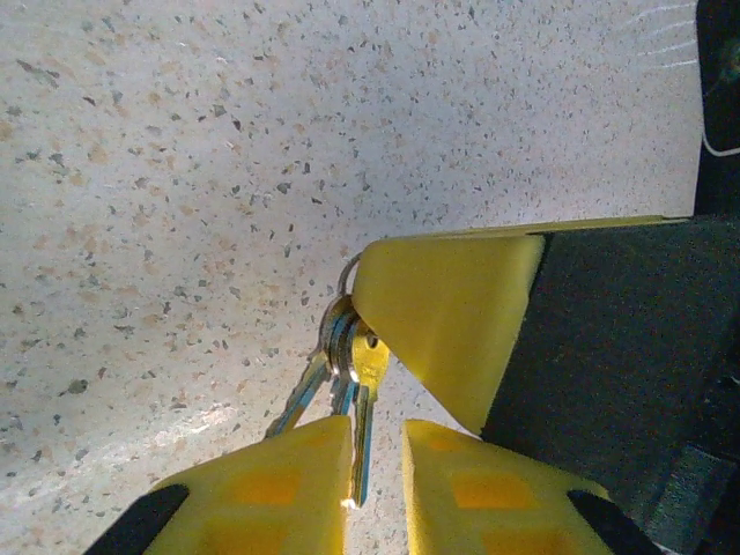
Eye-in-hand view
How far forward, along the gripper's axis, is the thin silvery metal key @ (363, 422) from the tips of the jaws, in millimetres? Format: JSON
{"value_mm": 8}
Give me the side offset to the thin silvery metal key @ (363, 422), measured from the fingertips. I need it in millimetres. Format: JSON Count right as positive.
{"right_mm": -3}
